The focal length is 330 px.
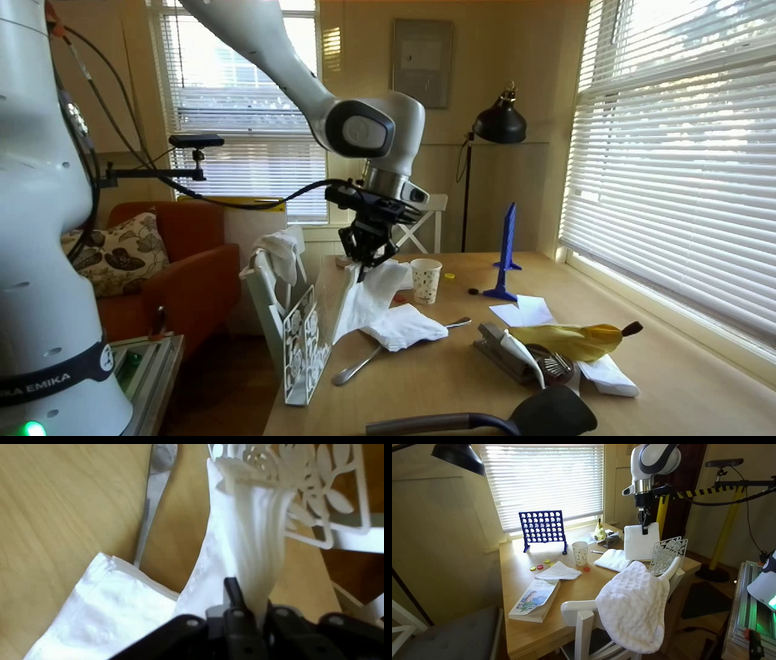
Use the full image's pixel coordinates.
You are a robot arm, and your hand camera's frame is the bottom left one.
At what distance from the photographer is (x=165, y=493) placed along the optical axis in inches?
12.42

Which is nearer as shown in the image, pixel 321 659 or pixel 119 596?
pixel 321 659

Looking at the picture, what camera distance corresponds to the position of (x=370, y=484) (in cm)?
130.8

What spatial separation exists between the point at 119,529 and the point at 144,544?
0.027 meters

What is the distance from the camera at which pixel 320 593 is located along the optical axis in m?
0.387

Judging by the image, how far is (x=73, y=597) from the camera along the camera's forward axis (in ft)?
0.958

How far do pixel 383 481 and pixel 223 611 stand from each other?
4.652 feet

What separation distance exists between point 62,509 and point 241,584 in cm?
20.4

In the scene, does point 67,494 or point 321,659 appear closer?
point 321,659

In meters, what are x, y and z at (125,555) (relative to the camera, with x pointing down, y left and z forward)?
(0.003, 0.064, 0.319)

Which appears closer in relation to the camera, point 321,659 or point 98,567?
point 321,659

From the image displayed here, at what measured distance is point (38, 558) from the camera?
0.978ft

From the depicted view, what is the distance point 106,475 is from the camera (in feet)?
0.977

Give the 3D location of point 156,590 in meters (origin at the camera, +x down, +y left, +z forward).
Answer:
(0.035, 0.033, 0.301)

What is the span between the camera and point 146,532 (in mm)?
316

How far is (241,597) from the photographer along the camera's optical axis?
0.145 m

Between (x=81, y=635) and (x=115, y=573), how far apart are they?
6.8cm
